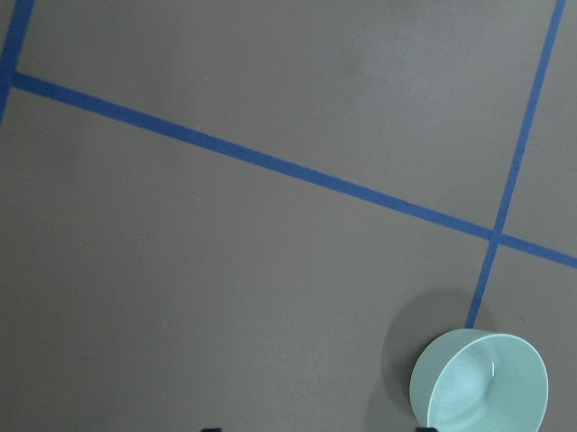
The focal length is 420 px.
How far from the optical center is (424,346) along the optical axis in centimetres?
36.8

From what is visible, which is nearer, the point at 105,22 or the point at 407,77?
the point at 105,22

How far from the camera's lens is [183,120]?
11.70 inches

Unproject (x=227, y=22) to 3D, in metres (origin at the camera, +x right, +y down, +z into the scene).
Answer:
(-0.043, -0.140, 0.298)

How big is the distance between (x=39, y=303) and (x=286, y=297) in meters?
0.174

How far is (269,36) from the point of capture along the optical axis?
307 millimetres

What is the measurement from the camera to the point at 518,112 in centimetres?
37.0

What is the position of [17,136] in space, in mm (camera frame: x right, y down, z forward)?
(-176, -53, 271)

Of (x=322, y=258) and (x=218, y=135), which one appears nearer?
(x=218, y=135)

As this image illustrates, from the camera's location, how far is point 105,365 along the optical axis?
11.79 inches

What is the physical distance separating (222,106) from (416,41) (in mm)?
167

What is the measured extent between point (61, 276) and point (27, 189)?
63 mm

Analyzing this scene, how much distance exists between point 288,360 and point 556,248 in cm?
27.5

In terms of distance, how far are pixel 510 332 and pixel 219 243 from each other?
0.285m

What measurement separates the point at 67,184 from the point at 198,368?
0.536 ft

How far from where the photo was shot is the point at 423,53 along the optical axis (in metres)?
0.340

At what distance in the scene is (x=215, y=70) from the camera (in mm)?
299

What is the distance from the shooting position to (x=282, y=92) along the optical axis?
1.029ft

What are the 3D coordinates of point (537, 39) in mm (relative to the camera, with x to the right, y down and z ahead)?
(220, -158, 367)

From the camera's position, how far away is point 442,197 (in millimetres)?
358

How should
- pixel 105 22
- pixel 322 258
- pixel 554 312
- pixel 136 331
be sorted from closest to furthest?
pixel 105 22 < pixel 136 331 < pixel 322 258 < pixel 554 312

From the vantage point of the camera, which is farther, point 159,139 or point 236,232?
point 236,232

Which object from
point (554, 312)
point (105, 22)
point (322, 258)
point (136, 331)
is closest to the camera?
point (105, 22)
